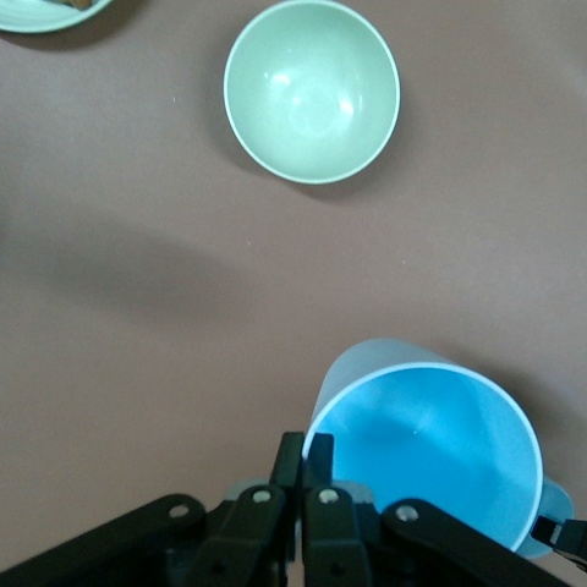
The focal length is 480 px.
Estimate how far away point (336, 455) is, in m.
0.213
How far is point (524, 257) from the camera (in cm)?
45.7
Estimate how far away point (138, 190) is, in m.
0.410
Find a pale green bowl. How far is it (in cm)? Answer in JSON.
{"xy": [312, 88], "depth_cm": 39.9}
